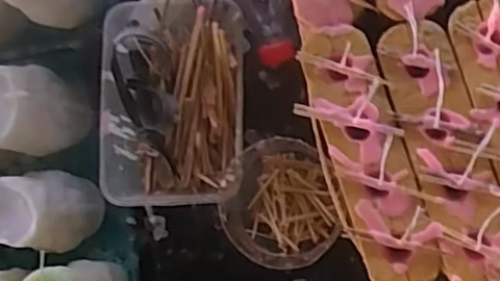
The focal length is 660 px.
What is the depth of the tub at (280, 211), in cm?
56.5
